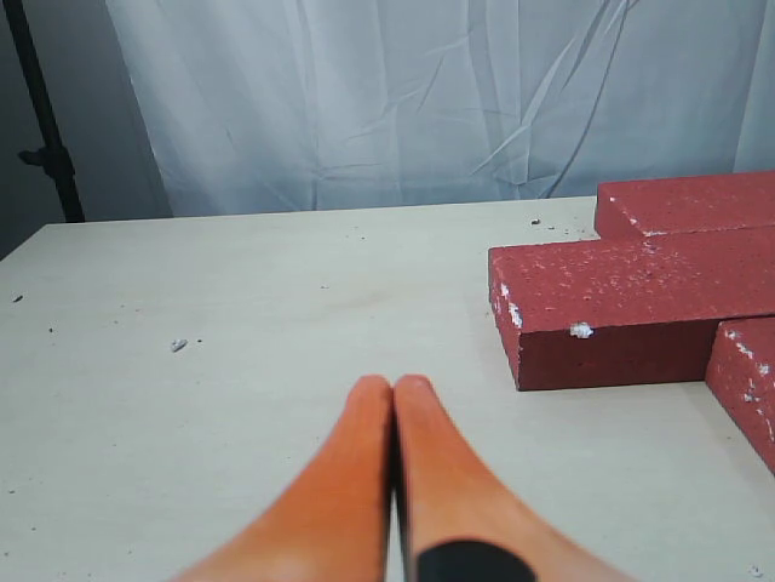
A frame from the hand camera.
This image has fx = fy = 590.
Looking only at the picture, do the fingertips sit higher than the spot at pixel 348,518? Yes.
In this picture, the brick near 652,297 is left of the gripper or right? Right.
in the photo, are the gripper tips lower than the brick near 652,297 Yes.
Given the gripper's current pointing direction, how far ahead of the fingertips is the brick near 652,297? 27.2 centimetres.
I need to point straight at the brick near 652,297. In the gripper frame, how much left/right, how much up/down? Right by 17.9 centimetres; down by 9.2 centimetres.
